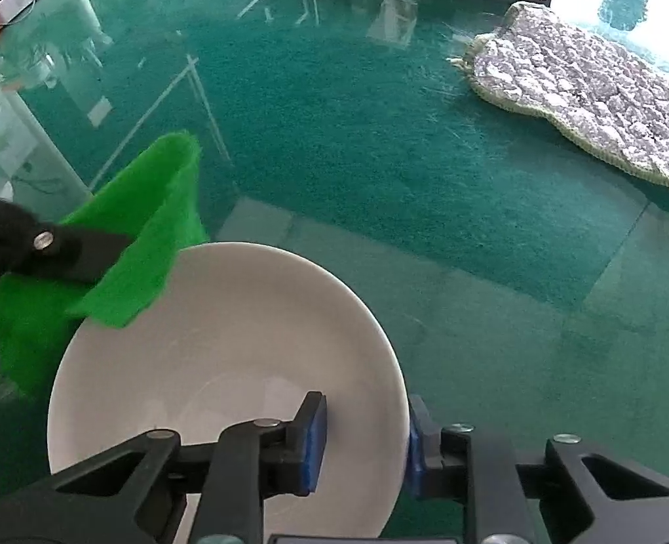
Who's closer to the camera, the spot at pixel (261,358) or the spot at pixel (186,478)?
The spot at pixel (186,478).
What distance is the spot at pixel (207,203) from the camera at? Spell it out.
Twenty-four centimetres.
what's the real distance the spot at pixel (168,336) to the spot at pixel (320,197)
Spell it out.
Eleven centimetres.
Find the depth of the spot at pixel (168,336). Spell it out.
Fifteen centimetres.
If I'm looking through this camera, how far away is the spot at pixel (5,261)? Spell it out.
Twelve centimetres.
Tell me how far into the scene the spot at pixel (320,197) sits, measured from the camera. Spell it out.
Twenty-three centimetres.
Estimate depth: the spot at pixel (125,399). Spell it out.
Fourteen centimetres.
How far apart, point to point, are the spot at pixel (207,203) and the spot at pixel (5,261)? Spell it out.
Twelve centimetres.
